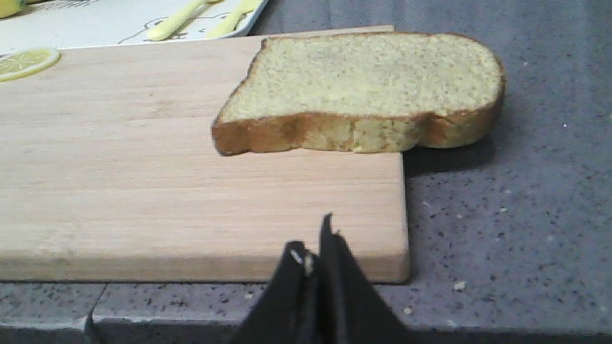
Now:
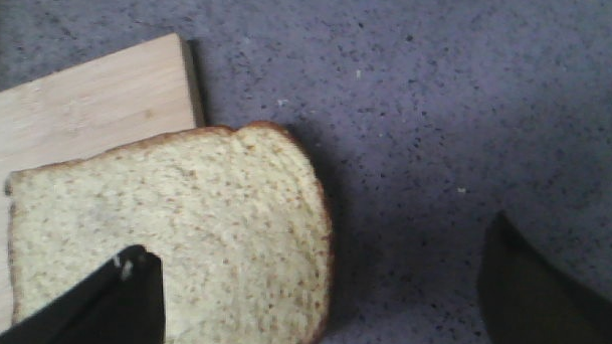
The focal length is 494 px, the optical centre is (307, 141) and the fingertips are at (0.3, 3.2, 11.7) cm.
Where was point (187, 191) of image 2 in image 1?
[392, 50]
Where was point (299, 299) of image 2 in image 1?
[471, 93]
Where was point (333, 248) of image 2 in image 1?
[503, 80]
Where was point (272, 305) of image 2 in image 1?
[448, 92]
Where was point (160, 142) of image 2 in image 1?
[377, 34]
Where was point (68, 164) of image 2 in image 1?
[309, 37]
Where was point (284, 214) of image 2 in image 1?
[465, 65]
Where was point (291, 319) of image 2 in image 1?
[462, 100]
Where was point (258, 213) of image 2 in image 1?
[444, 62]
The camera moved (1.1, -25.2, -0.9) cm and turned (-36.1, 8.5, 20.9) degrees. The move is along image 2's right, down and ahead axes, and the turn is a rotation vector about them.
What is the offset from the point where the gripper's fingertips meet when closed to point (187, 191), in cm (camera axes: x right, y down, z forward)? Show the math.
Match in image 1: (392, 50)
Lens distortion: small
Corrected for the turn = (392, 50) rotated by (36.1, -8.5, -20.9) degrees = (208, -393)
Parallax in y = -393 - 191 = -584 px
Pixels from centre = -393 - 141 = -534 px
Depth = (focal length * move down - pixels from centre * move ahead) / parallax = (494 * (-25.2) - (-534) * (-0.9)) / (-584) = (-12448.8 - 480.6) / (-584) = -12929.4 / (-584) = 22.1 cm
Right of the camera = (x - centre x) * depth / focal length = (187 - 307) * 22.1 / 494 = -5.4 cm
Down from the camera = (y - centre y) * depth / focal length = (191 - 141) * 22.1 / 494 = 2.2 cm
From the fingertips = (right, down, depth) - fingertips = (-5.4, 2.2, 22.1) - (0.3, 3.2, 11.7) = (-5.7, -1.0, 10.4) cm
If I closed now, would that point be between the fingertips? no
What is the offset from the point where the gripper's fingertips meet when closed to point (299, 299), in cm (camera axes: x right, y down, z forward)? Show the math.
Match in image 1: (471, 93)
Lens distortion: small
Corrected for the turn = (471, 93) rotated by (36.1, -8.5, -20.9) degrees = (330, -350)
Parallax in y = -350 - 299 = -649 px
Pixels from centre = -350 - 141 = -491 px
Depth = (focal length * move down - pixels from centre * move ahead) / parallax = (494 * (-25.2) - (-491) * (-0.9)) / (-649) = (-12448.8 - 441.9) / (-649) = -12890.7 / (-649) = 19.9 cm
Right of the camera = (x - centre x) * depth / focal length = (299 - 307) * 19.9 / 494 = -0.3 cm
Down from the camera = (y - centre y) * depth / focal length = (299 - 141) * 19.9 / 494 = 6.4 cm
From the fingertips = (right, down, depth) - fingertips = (-0.3, 6.4, 19.9) - (0.3, 3.2, 11.7) = (-0.6, 3.2, 8.2) cm
If I closed now, would that point be between the fingertips? no
